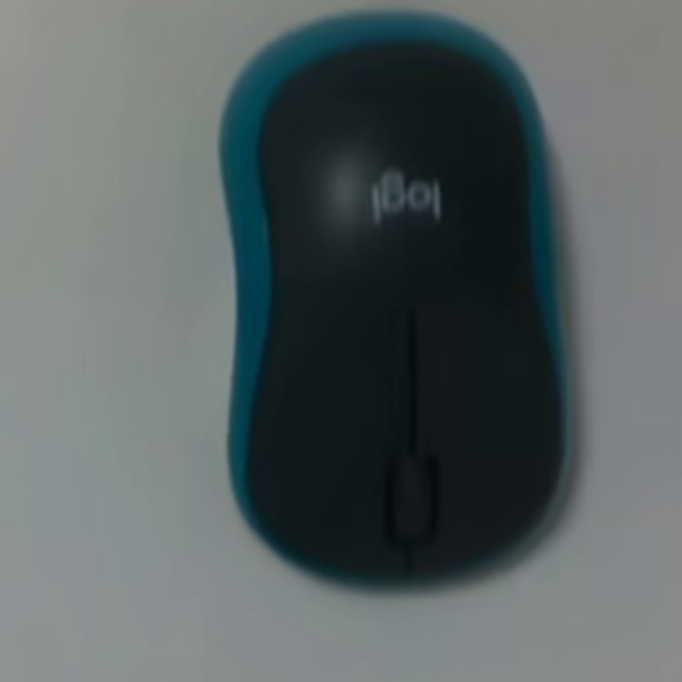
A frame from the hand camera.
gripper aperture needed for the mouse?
55 millimetres

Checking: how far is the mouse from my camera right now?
214 millimetres

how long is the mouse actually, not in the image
94 millimetres

